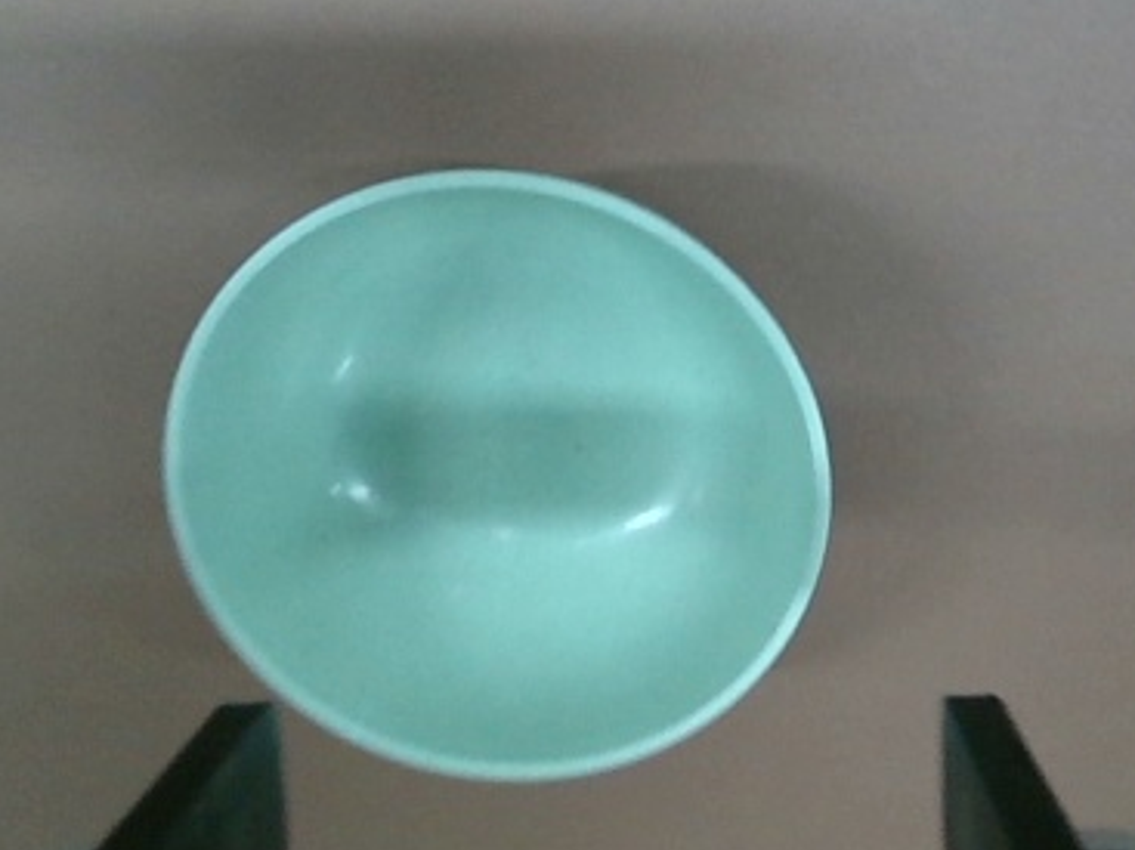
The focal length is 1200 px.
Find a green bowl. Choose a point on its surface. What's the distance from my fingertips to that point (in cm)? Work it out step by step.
Where the fingertips would meet: at (615, 721), depth ~ 16.4 cm
Green bowl: at (496, 468), depth ~ 29.3 cm
Ahead = object depth - fingertip depth = 29.3 - 16.4 = 12.9 cm
Right of the fingertips ~ -3.8 cm
Down from the fingertips ~ -1.5 cm
Total distance = sqrt(ahead**2 + right**2 + down**2) = sqrt(12.9**2 + (-3.8)**2 + (-1.5)**2) = 13.5 cm
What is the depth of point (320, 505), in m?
0.284
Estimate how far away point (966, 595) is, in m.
0.304
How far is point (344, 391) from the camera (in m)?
0.284
